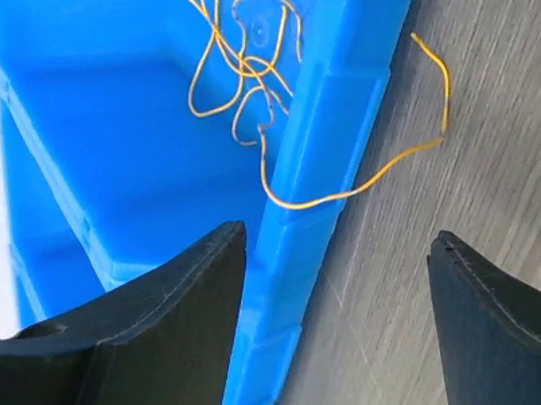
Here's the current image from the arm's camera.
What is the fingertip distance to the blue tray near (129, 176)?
6.1 inches
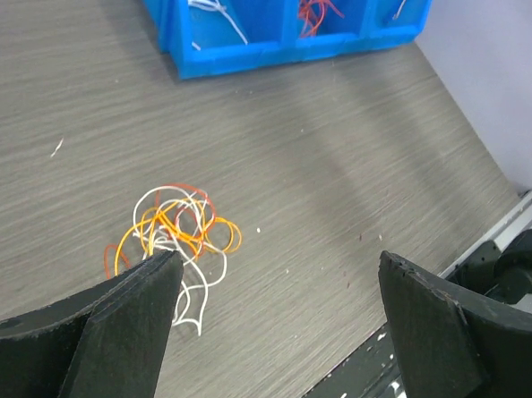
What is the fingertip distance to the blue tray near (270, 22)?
16.9 inches
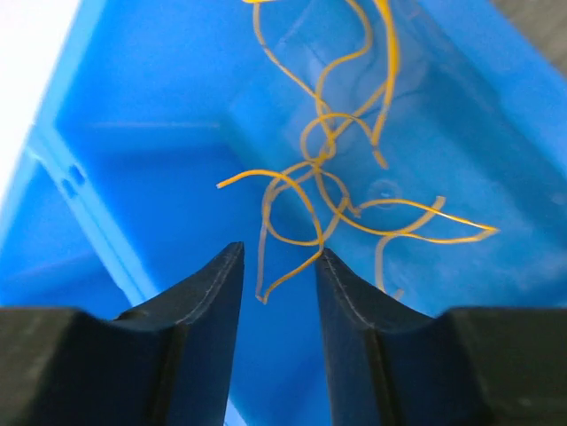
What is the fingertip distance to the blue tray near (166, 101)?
4.2 inches
